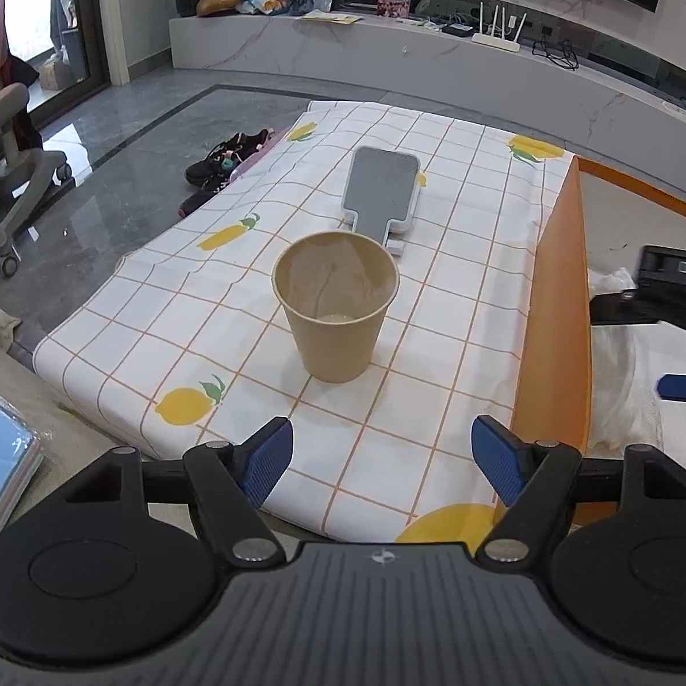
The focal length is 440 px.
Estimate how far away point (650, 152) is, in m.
1.447
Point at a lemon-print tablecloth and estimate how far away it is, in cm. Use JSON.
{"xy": [208, 307], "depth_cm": 34.5}
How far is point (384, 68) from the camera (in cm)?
159.8
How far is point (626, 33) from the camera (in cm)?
131.2
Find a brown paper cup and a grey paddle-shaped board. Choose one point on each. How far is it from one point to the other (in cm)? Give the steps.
Brown paper cup: at (336, 304), depth ≈ 30.6 cm
Grey paddle-shaped board: at (383, 192), depth ≈ 40.1 cm
Offset in the image plane ≈ 11.7 cm
Depth offset = 40.1 − 30.6 = 9.5 cm
Distance = √(offset in the image plane² + depth offset²) = √(11.7² + 9.5²) = 15.1 cm
